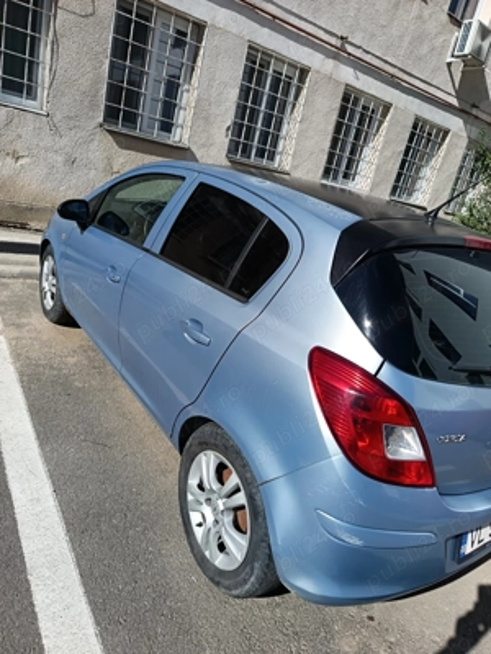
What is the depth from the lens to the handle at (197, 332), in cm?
167.4
